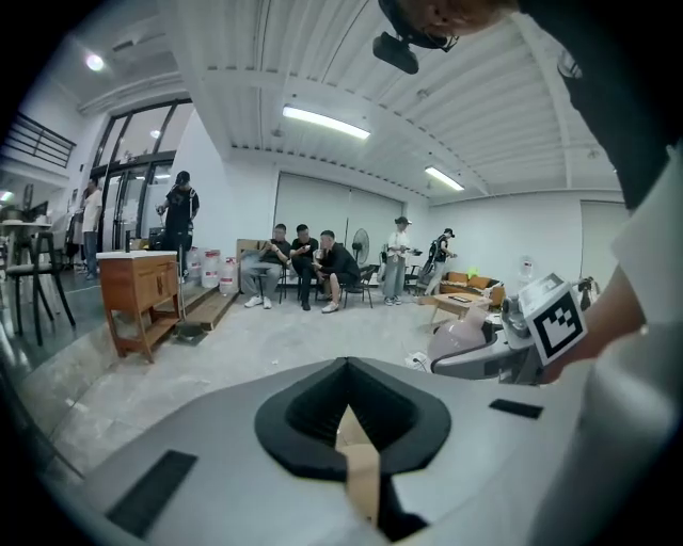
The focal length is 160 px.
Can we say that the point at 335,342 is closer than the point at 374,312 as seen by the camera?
Yes

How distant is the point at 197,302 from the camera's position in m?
1.500

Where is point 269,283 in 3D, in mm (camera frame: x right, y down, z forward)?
(-1005, 126, 2105)

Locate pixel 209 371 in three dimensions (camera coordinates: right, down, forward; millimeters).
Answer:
(-864, 638, 774)

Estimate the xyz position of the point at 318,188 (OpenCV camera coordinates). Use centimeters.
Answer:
(-54.0, -194.7, 337.0)

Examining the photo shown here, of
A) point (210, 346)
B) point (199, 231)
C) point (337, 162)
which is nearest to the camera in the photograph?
point (210, 346)

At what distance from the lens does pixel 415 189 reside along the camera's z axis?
152.41 inches

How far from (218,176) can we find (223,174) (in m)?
0.117

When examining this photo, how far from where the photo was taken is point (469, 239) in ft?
11.218

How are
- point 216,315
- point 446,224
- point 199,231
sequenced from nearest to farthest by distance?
point 216,315
point 199,231
point 446,224

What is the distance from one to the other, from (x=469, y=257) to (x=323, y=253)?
11.970 ft

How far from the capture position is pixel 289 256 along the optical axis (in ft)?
8.056

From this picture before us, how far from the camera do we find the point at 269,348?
1200 millimetres

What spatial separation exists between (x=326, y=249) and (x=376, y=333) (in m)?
1.259

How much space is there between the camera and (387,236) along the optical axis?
419.7 centimetres

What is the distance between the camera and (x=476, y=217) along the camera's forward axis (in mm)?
3196

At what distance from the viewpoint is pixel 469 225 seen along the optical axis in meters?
3.396

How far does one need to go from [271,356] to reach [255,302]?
1.210m

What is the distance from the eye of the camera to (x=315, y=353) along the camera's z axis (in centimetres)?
122.5

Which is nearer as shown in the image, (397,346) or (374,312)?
(397,346)

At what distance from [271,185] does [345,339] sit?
320.3 centimetres

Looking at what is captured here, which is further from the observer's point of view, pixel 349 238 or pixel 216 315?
pixel 349 238

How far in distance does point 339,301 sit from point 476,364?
2609 mm
